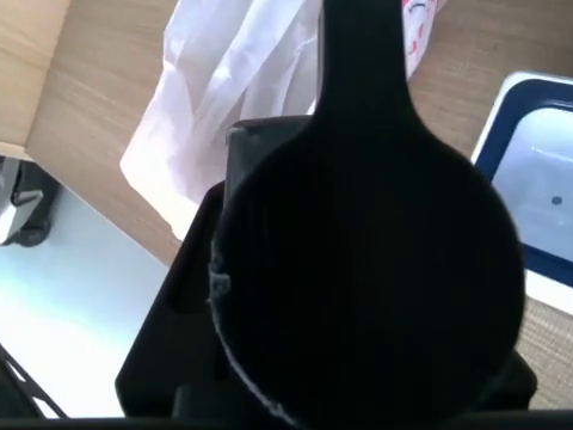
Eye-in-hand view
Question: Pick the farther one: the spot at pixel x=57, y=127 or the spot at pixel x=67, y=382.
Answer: The spot at pixel x=67, y=382.

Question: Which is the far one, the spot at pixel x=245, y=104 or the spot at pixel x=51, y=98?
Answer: The spot at pixel x=51, y=98.

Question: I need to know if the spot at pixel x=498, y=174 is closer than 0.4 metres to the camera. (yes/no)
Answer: Yes.

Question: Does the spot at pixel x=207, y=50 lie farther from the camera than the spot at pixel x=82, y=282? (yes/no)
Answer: No.

